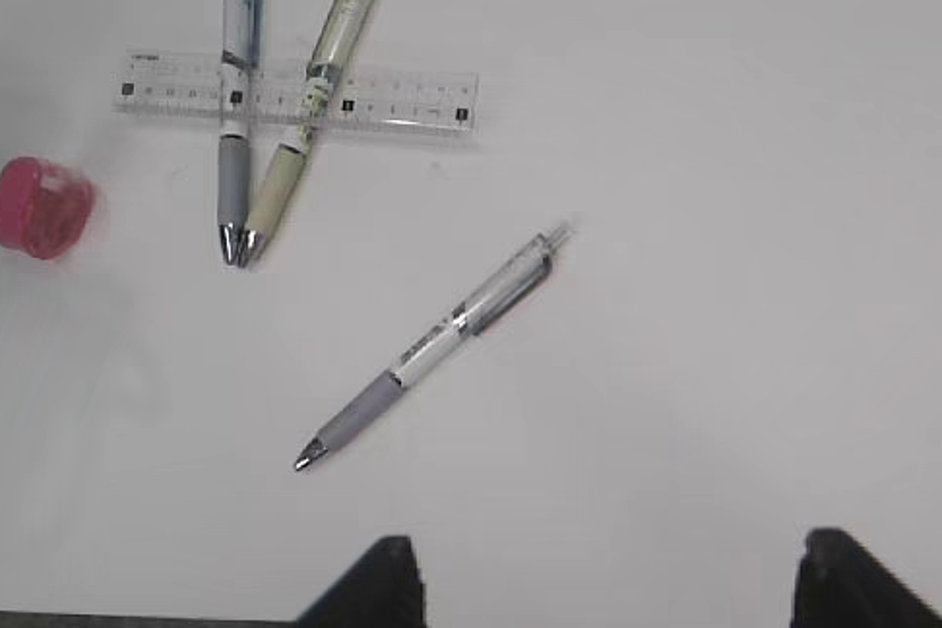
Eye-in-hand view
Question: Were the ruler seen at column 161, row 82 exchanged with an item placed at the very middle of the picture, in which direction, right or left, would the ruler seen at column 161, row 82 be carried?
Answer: right

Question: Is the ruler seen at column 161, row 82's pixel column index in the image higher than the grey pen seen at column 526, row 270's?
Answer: no

